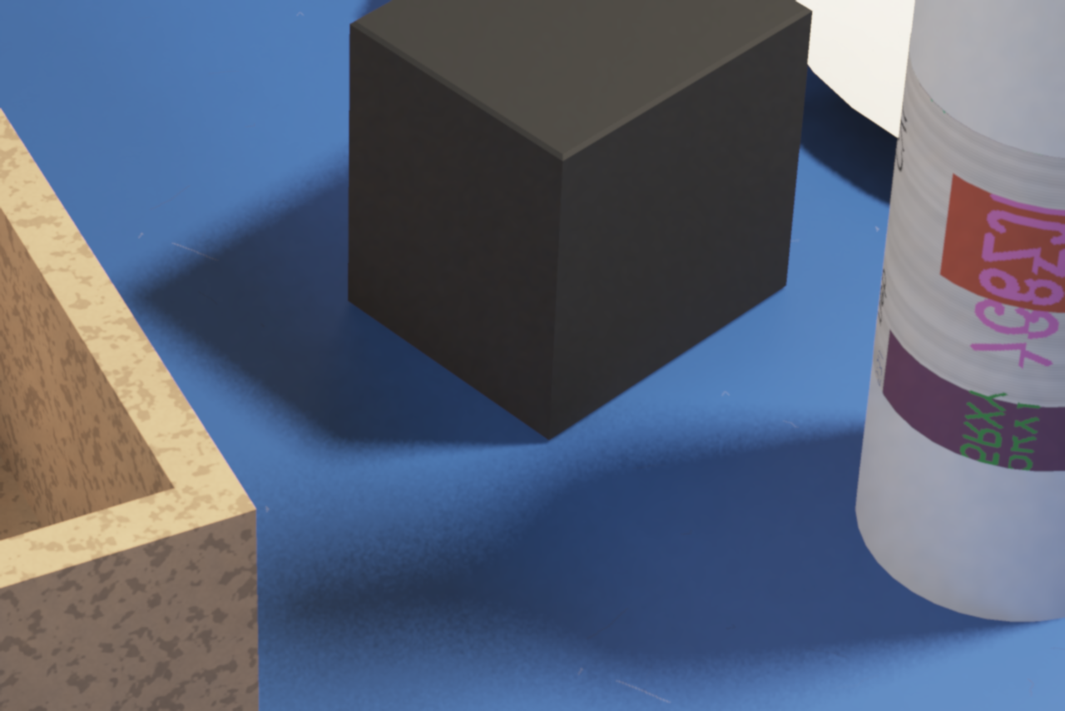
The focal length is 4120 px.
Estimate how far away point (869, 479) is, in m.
0.813
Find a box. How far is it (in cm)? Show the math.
Pixel: (571, 184)
Opposite edges: (349, 220), (792, 220)
Span in pixels = 792 - 349 = 443 px
True span ≈ 9.3 cm
Distance from the camera = focal length * true span / span in pixels = 4120 * 9.3 / 443 = 86.5 cm
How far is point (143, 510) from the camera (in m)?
0.713
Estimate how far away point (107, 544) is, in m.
0.707
